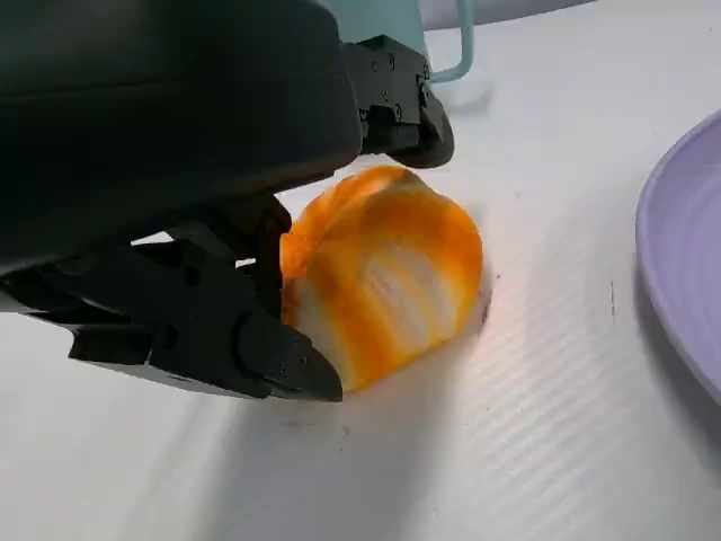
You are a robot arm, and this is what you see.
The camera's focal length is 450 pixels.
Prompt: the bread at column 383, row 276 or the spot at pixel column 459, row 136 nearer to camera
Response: The bread at column 383, row 276

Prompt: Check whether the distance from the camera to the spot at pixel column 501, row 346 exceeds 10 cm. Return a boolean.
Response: True

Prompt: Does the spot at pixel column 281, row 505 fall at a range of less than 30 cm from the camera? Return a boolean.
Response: True

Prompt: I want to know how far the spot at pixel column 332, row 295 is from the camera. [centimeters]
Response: 14.6 cm

